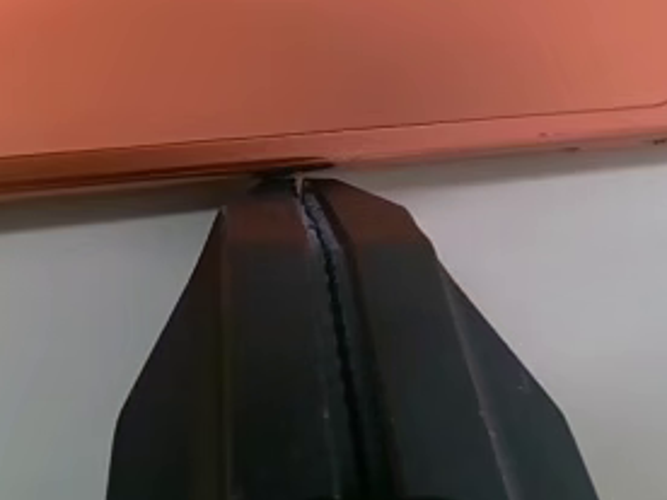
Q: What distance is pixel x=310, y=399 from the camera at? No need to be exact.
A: 6cm.
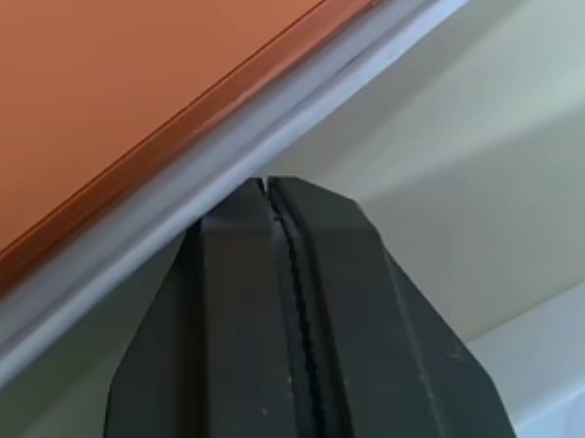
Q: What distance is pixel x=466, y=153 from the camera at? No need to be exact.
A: 11cm.
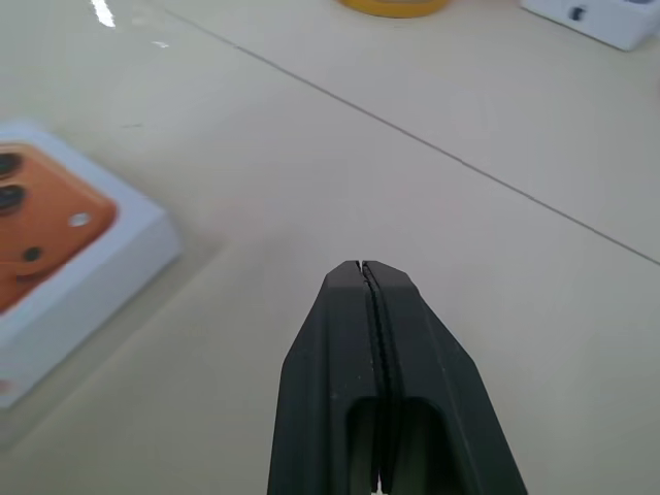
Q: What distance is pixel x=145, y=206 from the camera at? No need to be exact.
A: 16cm.
